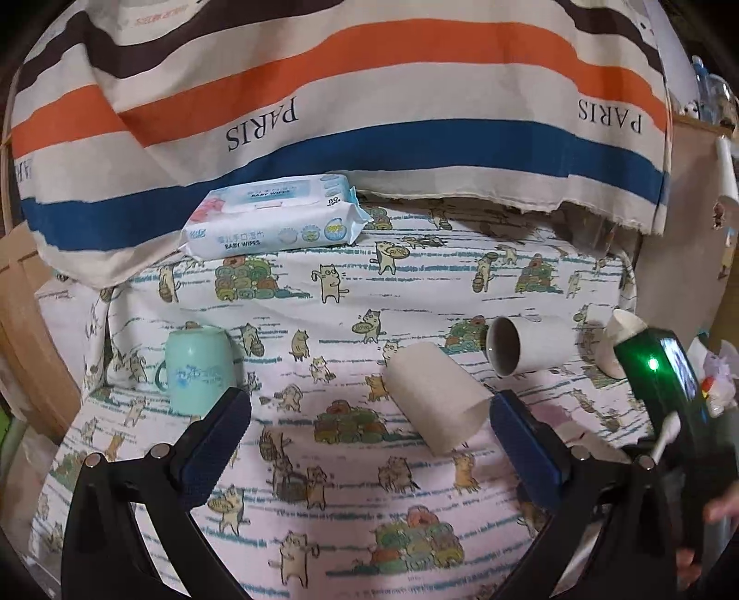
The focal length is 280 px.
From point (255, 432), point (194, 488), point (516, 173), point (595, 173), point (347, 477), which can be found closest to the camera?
point (194, 488)

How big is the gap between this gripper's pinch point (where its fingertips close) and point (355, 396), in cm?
20.3

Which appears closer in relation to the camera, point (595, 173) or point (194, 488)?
point (194, 488)

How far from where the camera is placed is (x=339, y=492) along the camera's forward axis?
0.216m

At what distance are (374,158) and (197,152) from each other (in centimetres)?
23.1

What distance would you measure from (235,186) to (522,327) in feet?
1.339

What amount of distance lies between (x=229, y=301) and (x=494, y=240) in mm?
360

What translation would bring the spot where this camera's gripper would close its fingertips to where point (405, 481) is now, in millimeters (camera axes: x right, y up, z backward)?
(35, -124, -94)

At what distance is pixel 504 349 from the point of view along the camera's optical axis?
0.367 meters

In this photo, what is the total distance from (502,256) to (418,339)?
0.532 feet

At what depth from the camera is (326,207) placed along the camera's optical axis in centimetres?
28.0

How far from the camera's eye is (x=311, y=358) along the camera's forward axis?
367mm

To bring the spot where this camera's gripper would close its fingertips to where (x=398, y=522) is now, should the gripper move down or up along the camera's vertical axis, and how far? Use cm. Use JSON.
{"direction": "down", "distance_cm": 14.7}

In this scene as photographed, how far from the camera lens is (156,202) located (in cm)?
26.1

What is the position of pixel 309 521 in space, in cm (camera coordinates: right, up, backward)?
(-5.0, -18.1, -18.7)

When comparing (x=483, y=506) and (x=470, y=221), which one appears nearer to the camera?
(x=483, y=506)

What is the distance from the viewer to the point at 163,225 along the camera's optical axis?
285 mm

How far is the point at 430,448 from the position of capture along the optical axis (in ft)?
0.815

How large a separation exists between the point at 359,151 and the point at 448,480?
0.378m

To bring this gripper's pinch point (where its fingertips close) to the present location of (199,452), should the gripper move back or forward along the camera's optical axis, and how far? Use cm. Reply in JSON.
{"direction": "back", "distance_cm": 6.4}

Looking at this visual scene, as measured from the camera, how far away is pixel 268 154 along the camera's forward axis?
0.320m

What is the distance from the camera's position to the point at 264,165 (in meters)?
0.330

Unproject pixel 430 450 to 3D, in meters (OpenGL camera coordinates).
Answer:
(0.062, -0.140, -0.252)

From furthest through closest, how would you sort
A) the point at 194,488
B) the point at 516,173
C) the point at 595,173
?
1. the point at 595,173
2. the point at 516,173
3. the point at 194,488

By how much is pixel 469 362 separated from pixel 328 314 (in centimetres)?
20.6

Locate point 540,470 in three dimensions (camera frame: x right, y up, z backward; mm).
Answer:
(51, -48, -63)

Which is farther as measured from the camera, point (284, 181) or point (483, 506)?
point (284, 181)
